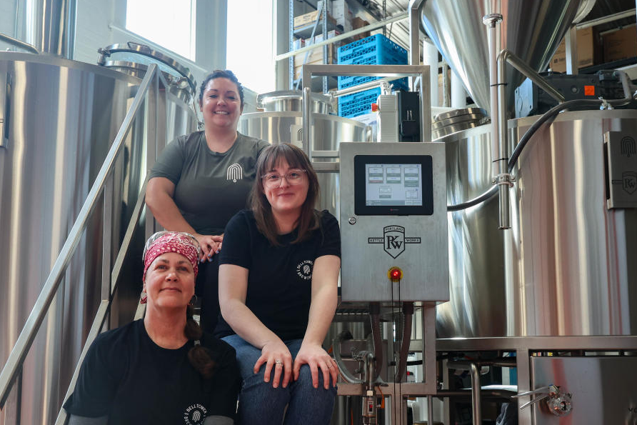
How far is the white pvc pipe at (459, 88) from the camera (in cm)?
509.8
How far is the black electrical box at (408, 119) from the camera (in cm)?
255.3
